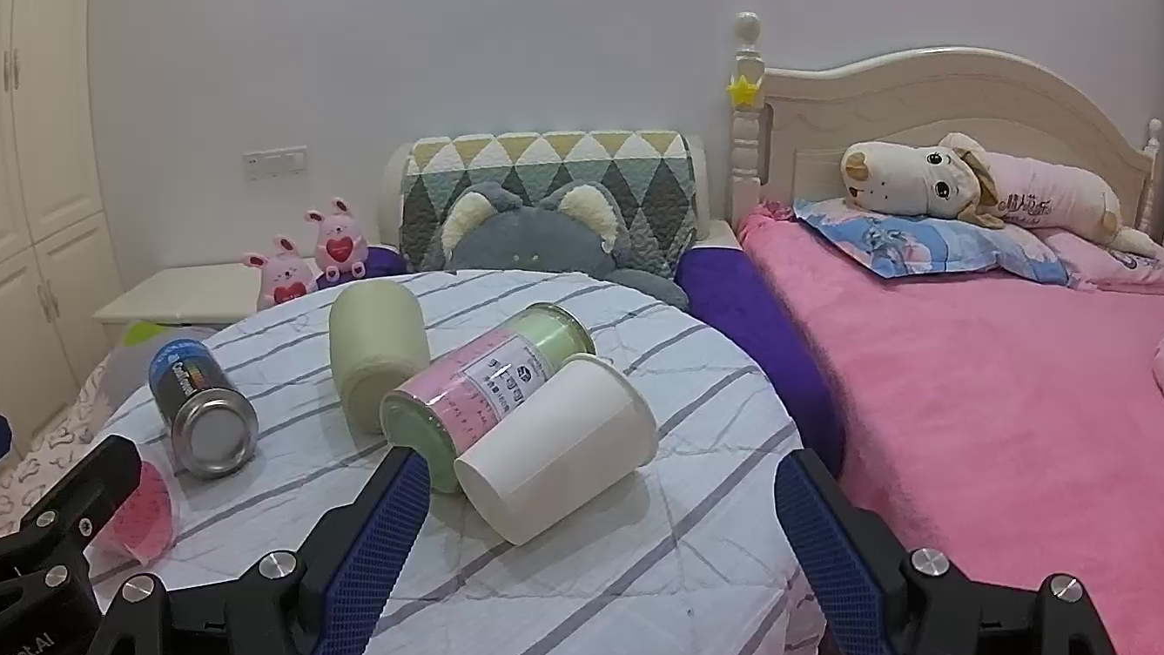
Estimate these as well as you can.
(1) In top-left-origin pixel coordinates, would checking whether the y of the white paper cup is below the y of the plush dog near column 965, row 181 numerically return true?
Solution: no
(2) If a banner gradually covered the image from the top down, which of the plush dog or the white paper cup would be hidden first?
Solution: the plush dog
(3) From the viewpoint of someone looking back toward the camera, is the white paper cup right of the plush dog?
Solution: yes
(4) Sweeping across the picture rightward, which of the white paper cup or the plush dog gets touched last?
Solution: the plush dog
